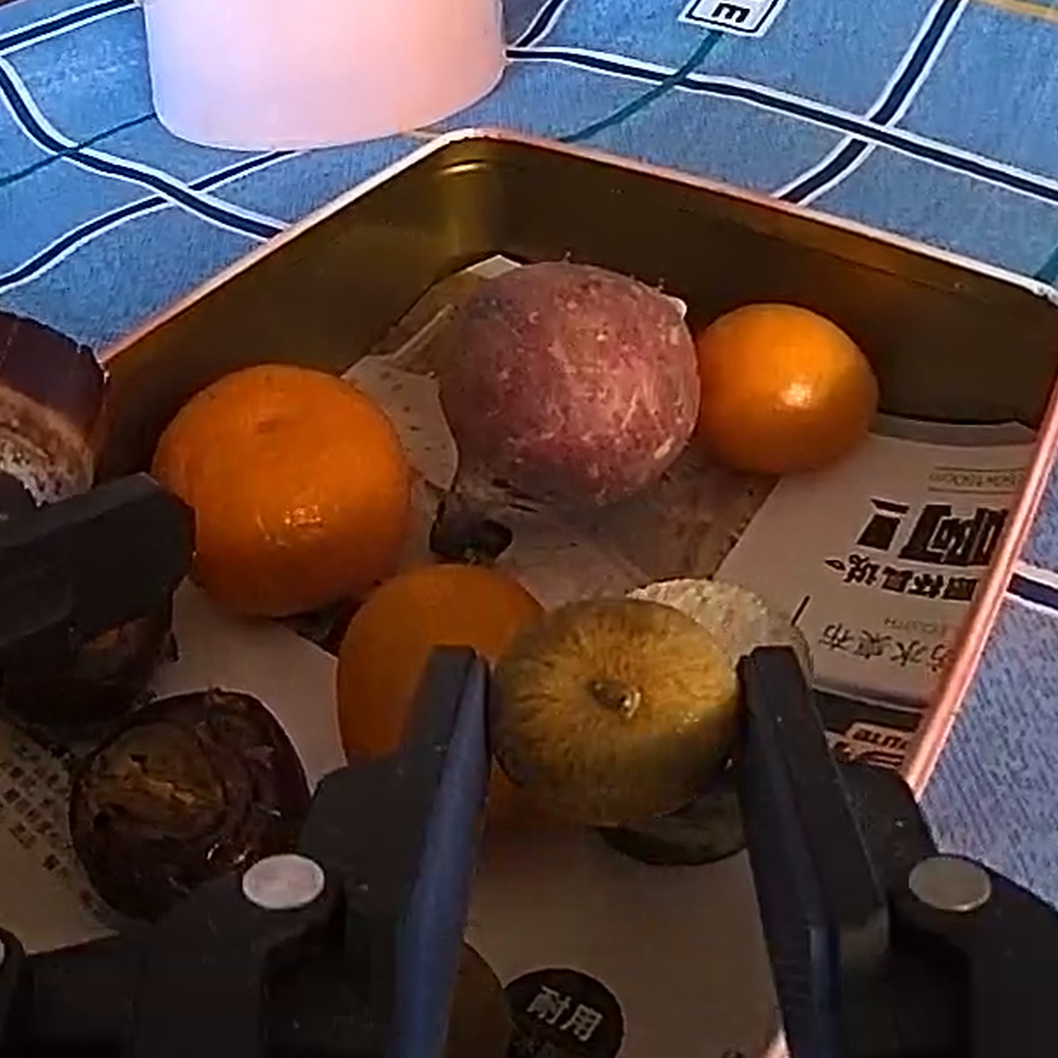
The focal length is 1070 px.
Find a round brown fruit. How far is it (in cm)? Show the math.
Location: (613, 699)
Endpoints: (495, 712), (737, 712)
Apparent size = 737 - 495 = 242 px
Real size: about 2.5 cm
Depth = focal length * real size / apparent size = 1070 * 2.5 / 242 = 11.1 cm
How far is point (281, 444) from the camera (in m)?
0.172
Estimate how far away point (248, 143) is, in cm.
34.4
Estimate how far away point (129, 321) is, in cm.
25.8
